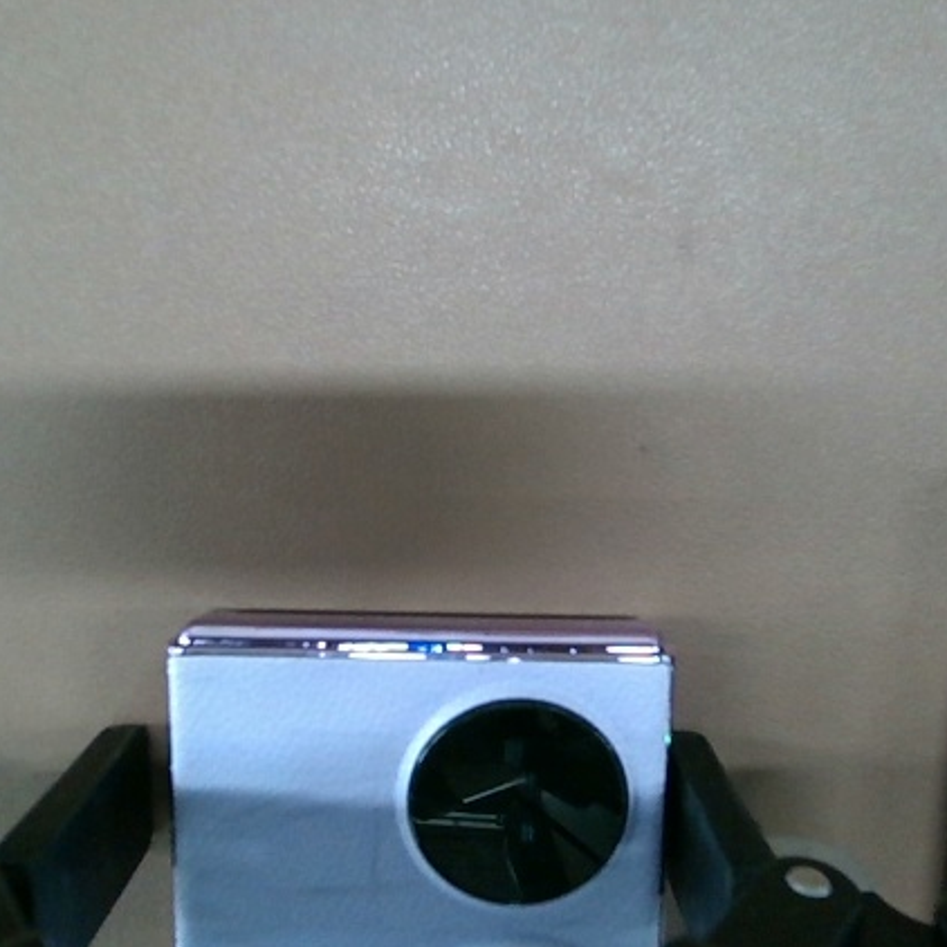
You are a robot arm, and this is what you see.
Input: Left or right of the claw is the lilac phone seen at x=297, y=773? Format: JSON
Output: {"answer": "left"}
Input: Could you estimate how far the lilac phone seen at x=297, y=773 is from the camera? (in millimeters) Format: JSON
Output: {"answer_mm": 125}
